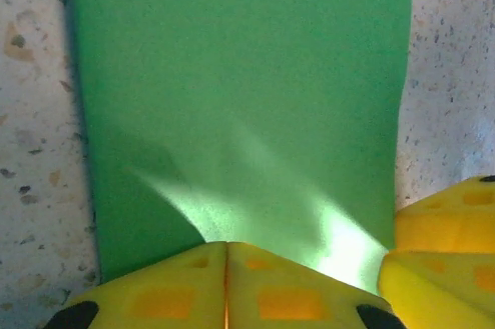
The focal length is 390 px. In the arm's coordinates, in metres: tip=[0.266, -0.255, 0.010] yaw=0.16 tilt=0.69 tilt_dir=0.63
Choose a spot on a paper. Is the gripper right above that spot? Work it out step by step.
Paper: at (240, 51)
Spot straight below the gripper: (223, 262)
Gap right in the image ≈ 0.004 m
Gap up in the image ≈ 0.049 m
Image right, in the arm's axes = (cos(yaw), sin(yaw)) = (cos(0.16), sin(0.16)) = (0.987, 0.159)
Image up, in the arm's axes = (-sin(yaw), cos(yaw)) = (-0.159, 0.987)
Move = gap right × image right + gap up × image up = 0.004 × (0.987, 0.159) + 0.049 × (-0.159, 0.987) = (-0.004, 0.049) m
Goal = tip + move = (0.266, -0.255) + (-0.004, 0.049) = (0.262, -0.206) m
Length of the move = √((-0.004)² + 0.049²) = 0.049 m
Lined up (within 0.02 m)? 0.049 ≥ 0.02, so no
